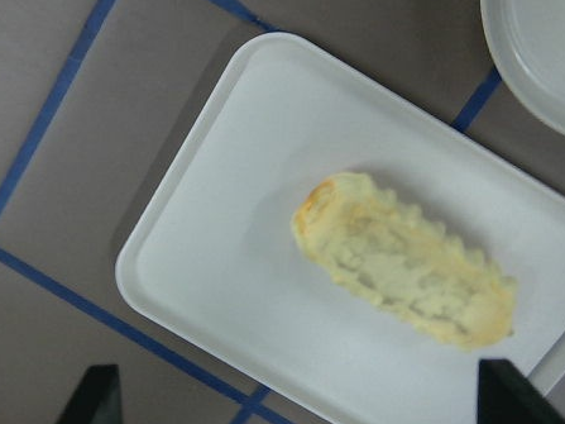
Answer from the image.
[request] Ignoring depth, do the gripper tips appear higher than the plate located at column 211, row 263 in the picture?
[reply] No.
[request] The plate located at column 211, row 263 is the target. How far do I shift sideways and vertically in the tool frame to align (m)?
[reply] Move the gripper 0.041 metres left and 0.043 metres down.
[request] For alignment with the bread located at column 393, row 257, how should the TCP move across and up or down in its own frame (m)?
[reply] The alignment correction needed for the bread located at column 393, row 257 in the gripper frame is 0.074 metres right and 0.022 metres down.
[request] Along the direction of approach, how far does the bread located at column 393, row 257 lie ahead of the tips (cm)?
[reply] 19.8 centimetres or so.
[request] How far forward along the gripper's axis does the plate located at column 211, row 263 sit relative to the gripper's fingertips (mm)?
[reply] Approximately 254 millimetres.
